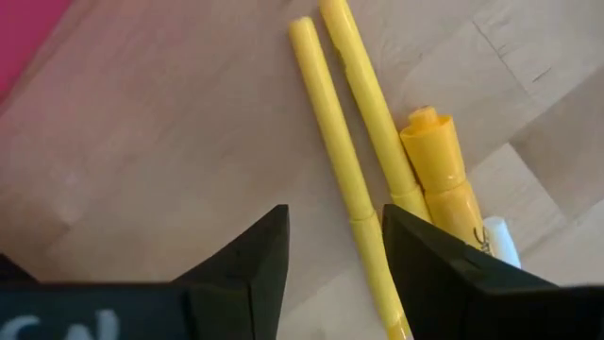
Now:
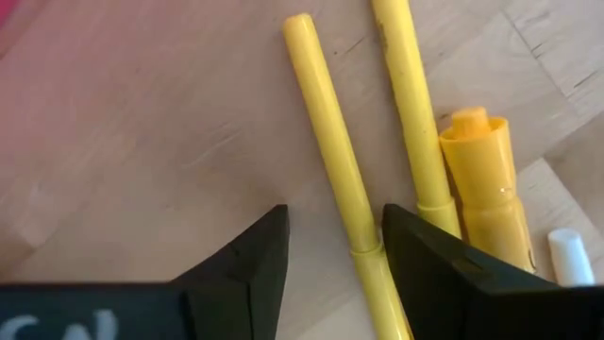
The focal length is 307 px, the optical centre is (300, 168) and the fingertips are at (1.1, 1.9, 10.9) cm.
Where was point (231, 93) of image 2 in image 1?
[243, 90]
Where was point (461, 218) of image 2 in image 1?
[426, 202]
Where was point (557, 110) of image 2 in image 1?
[518, 102]
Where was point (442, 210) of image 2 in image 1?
[410, 195]
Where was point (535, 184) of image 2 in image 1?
[502, 166]
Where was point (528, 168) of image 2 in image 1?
[496, 152]
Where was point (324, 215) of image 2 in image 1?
[324, 191]
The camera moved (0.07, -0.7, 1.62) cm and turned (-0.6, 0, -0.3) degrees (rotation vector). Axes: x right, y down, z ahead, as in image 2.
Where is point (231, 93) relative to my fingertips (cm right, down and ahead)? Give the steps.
Match in image 1: (243, 90)
Lens distortion: small
Corrected for the turn = (243, 90) rotated by (0.6, 0, 0.3) degrees = (243, 86)
Disparity in x = 243 - 231 = 12 px
Pixels from centre = 243 - 300 = -57 px
Depth = (focal length * move right - pixels from centre * move ahead) / disparity = (307 * 0.07 - (-57) * 1.62) / 12 = (21.49 - (-92.34)) / 12 = 113.83 / 12 = 9.5 cm
Right of the camera = (x - centre x) * depth / focal length = (231 - 300) * 9.5 / 307 = -2.1 cm
Down from the camera = (y - centre y) * depth / focal length = (93 - 168) * 9.5 / 307 = -2.3 cm
From the fingertips = (right, down, depth) - fingertips = (-2.1, -2.3, 9.5) - (1.1, 1.9, 10.9) = (-3.2, -4.2, -1.4) cm
Between the fingers? no
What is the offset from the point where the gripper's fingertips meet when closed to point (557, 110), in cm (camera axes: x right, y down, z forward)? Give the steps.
Match in image 1: (518, 102)
Lens distortion: small
Corrected for the turn = (518, 102) rotated by (0.6, 0, 0.3) degrees = (519, 100)
Disparity in x = 519 - 557 = -38 px
Pixels from centre = 519 - 300 = 219 px
Depth = (focal length * move right - pixels from centre * move ahead) / disparity = (307 * 0.07 - 219 * 1.62) / (-38) = (21.49 - 354.78) / (-38) = -333.29 / (-38) = 8.8 cm
Right of the camera = (x - centre x) * depth / focal length = (557 - 300) * 8.8 / 307 = 7.4 cm
Down from the camera = (y - centre y) * depth / focal length = (110 - 168) * 8.8 / 307 = -1.7 cm
From the fingertips = (right, down, depth) - fingertips = (7.4, -1.7, 8.8) - (1.1, 1.9, 10.9) = (6.3, -3.6, -2.1) cm
Between the fingers? no
